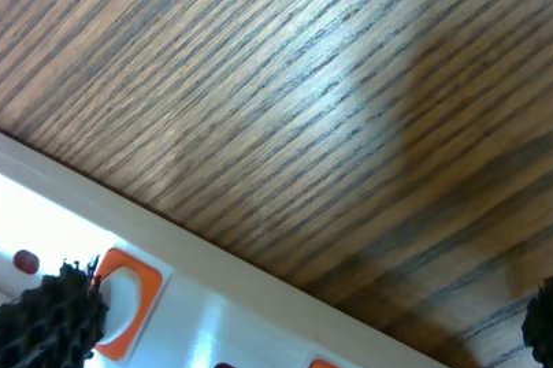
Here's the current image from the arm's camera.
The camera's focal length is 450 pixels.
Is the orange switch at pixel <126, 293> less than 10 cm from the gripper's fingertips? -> Yes.
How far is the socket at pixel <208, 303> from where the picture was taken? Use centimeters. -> 10
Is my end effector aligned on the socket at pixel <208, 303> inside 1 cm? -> No.
